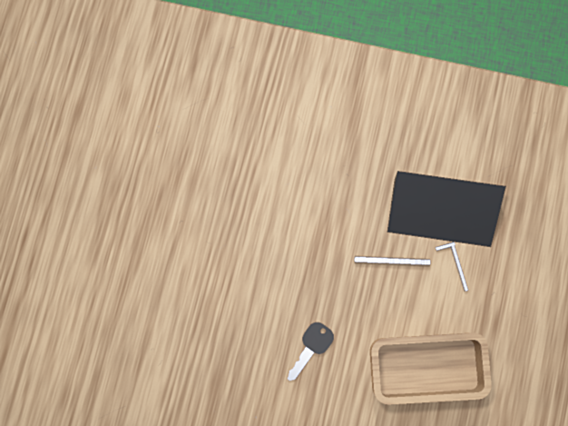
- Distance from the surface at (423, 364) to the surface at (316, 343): 83 mm
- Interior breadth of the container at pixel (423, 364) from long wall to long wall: 38 mm
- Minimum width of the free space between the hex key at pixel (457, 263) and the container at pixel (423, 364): 32 mm
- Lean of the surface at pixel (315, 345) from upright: 90°
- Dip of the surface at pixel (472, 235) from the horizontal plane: 33°
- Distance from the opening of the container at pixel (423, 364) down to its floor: 25 mm
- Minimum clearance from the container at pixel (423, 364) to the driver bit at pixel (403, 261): 53 mm
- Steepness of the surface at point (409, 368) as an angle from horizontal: 0°
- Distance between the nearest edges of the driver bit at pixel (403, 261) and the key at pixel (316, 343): 53 mm
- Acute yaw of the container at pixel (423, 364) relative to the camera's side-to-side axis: 3°
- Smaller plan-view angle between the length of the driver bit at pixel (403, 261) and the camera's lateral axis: 3°
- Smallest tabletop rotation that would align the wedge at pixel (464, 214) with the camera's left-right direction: 9°
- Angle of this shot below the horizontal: 78°
